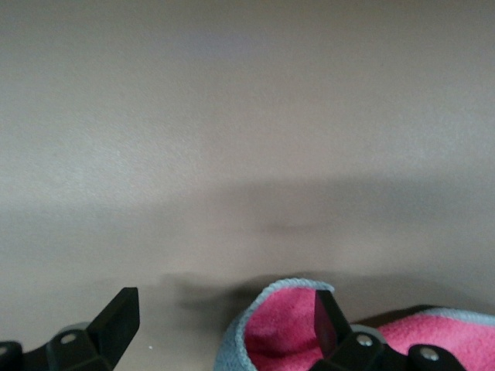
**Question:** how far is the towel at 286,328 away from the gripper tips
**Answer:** Around 3.7 cm.

